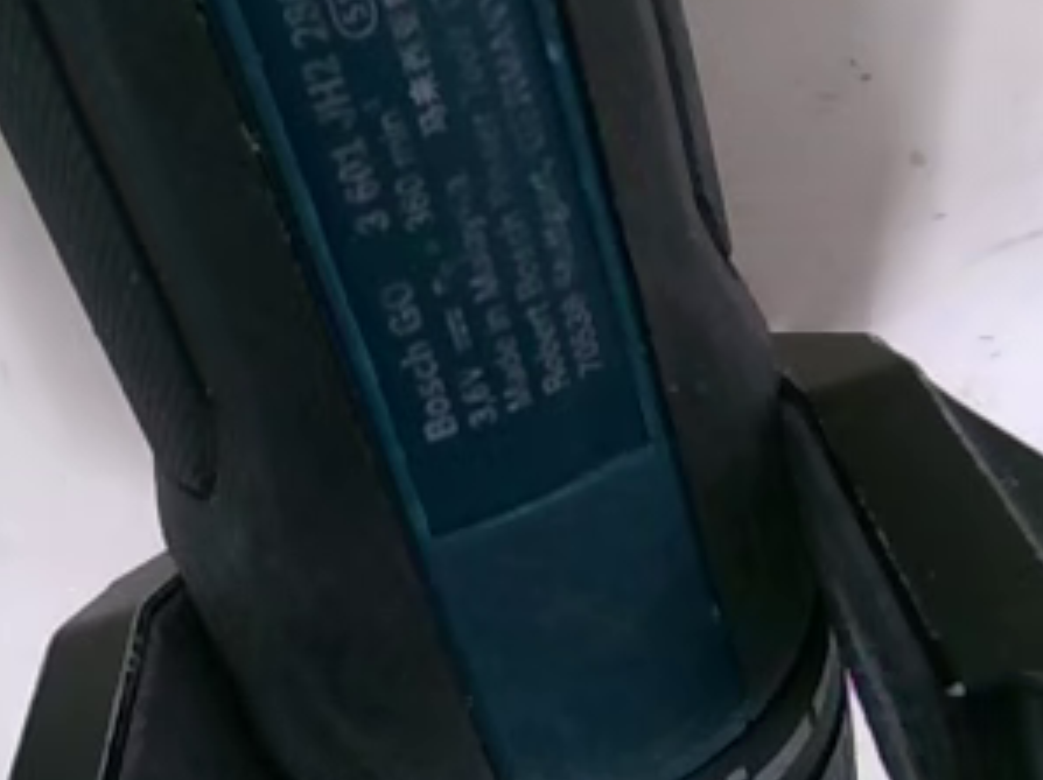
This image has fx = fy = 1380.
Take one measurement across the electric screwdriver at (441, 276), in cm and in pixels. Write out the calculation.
True size ≈ 3.2 cm
Endpoints: (109, 357), (718, 209)
Size in the image = √((718 − 109)² + (357 − 209)²) = 627 px
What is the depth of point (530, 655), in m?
0.075
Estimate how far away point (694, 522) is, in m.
0.075
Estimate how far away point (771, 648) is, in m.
0.081
